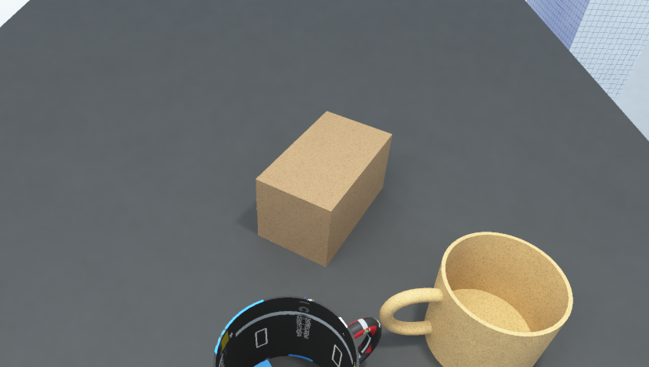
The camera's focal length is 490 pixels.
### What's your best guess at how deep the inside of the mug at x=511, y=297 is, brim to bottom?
around 6.7 centimeters

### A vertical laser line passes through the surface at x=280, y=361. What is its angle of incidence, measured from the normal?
around 1°

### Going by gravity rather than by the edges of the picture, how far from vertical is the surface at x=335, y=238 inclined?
around 0°

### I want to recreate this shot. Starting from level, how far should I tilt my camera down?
around 41°

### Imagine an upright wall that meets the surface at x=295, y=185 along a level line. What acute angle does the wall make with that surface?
around 90°

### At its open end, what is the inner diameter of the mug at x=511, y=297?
around 8.5 centimeters

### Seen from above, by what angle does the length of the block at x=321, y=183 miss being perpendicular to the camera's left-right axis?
around 26°

